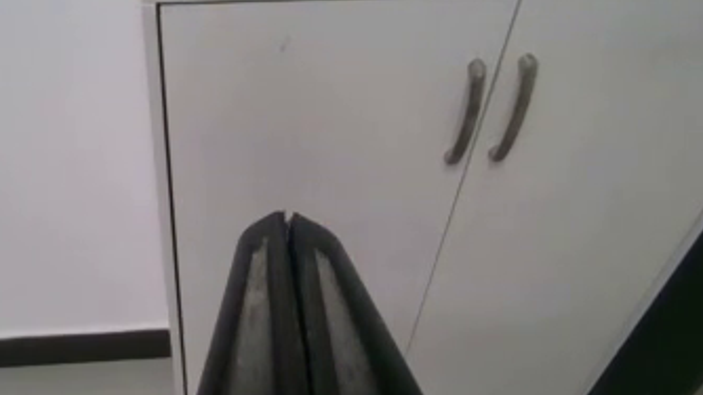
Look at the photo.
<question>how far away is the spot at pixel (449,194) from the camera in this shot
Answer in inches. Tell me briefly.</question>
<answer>Close to 25.9 inches.</answer>
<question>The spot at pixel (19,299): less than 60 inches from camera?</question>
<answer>Yes.</answer>
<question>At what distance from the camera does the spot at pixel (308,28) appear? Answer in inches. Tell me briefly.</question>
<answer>19.9 inches from the camera.</answer>
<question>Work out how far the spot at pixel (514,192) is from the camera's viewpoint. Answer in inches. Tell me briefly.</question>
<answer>26.6 inches, roughly.</answer>
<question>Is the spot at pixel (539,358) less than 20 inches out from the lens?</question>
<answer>No.</answer>
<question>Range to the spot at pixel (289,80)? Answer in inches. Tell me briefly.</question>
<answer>Estimated at 20.8 inches.</answer>
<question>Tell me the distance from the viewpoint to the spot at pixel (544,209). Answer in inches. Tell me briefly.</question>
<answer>Estimated at 27.6 inches.</answer>
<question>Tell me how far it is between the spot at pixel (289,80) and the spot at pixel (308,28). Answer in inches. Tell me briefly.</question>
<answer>Best guess: 1.7 inches.</answer>
